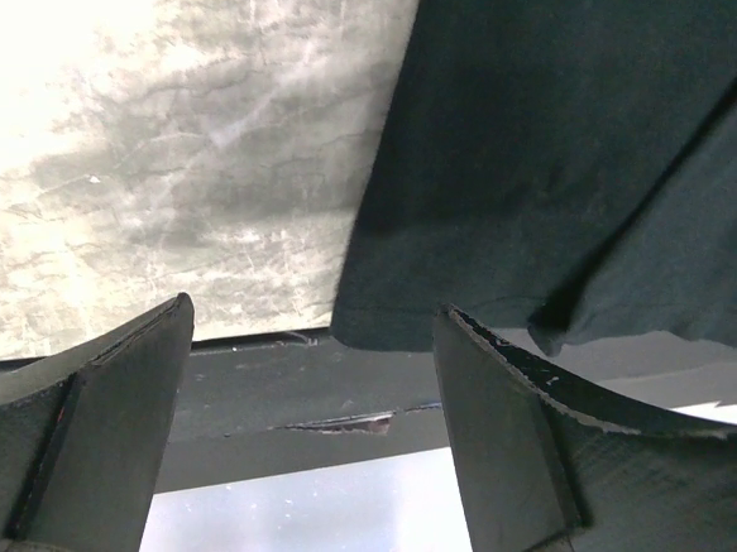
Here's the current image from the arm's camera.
Q1. how far the black cloth at (550, 195) from gripper fingers
Answer in a sentence.
A1. I'd put it at 0.096 meters.

